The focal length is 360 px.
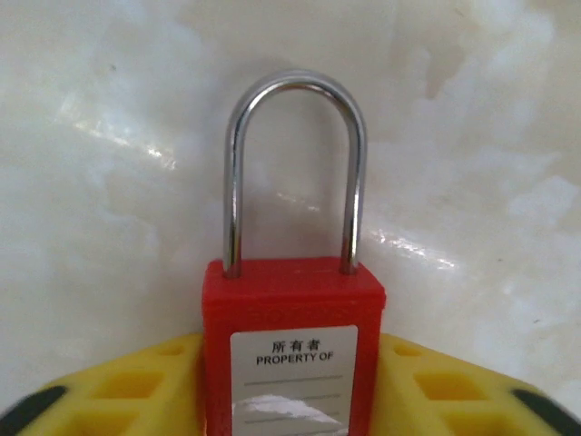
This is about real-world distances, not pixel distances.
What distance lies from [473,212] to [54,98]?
0.339 ft

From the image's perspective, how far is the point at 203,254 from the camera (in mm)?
87

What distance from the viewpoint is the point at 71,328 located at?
0.086 metres

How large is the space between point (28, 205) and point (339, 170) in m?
0.071

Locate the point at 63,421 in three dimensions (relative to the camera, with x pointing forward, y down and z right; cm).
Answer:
(5.5, 3.1, -3.5)

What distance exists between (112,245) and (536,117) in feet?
0.362

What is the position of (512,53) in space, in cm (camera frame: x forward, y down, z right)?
(8.5, -4.1, 5.5)

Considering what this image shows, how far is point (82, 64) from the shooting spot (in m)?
0.072

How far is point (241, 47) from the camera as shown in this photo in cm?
7.6

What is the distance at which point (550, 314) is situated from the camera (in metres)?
0.109

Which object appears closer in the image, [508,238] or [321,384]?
[321,384]

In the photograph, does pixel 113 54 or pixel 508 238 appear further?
pixel 508 238

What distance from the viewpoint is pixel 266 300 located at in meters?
0.072

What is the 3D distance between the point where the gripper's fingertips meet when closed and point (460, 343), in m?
0.054

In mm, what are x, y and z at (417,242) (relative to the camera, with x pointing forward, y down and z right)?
(95, 6, 35)

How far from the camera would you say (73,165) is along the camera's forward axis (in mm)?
77

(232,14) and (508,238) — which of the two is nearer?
(232,14)

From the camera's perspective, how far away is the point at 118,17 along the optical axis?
71mm

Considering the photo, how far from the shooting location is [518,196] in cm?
9.6

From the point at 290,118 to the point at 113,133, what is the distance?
0.039 metres

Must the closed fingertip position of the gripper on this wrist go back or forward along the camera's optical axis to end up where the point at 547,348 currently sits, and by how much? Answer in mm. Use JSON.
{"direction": "forward", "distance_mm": 19}

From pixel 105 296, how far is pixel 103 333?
0.010 metres

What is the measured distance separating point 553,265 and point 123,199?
0.392ft

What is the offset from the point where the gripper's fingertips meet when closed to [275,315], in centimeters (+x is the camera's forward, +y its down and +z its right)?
(-2.1, -1.5, -0.3)

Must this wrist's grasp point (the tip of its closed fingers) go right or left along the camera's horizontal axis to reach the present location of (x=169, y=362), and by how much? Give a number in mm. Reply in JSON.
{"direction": "left", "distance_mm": 25}
